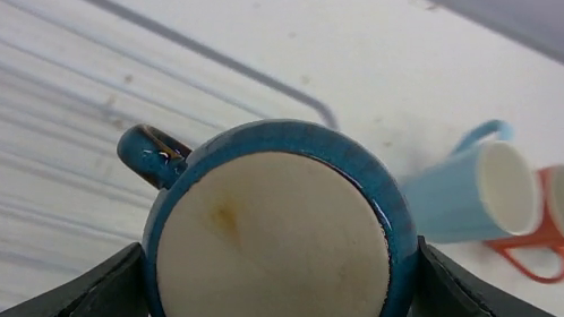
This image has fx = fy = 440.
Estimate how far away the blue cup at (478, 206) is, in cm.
37.8
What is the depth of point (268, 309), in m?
0.117
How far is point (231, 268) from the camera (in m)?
0.117
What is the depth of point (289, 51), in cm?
42.1
